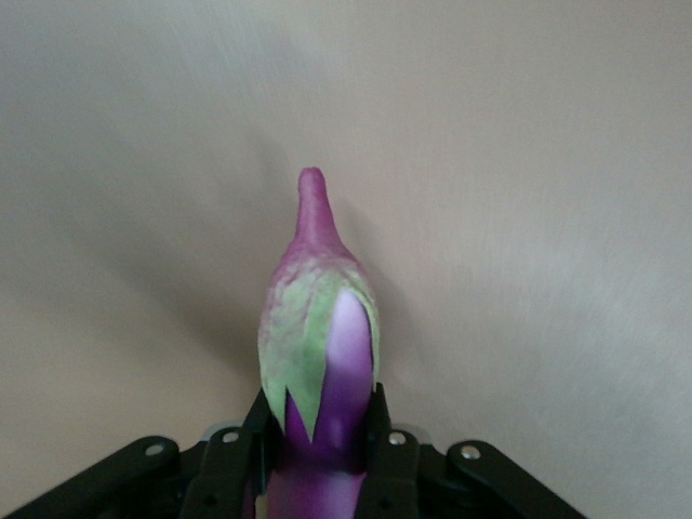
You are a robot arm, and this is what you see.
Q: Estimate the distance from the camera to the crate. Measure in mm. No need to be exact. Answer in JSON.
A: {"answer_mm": null}
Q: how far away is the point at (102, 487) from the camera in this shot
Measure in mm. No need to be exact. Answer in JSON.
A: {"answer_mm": 94}
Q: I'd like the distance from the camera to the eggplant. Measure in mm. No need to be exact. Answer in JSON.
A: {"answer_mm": 114}
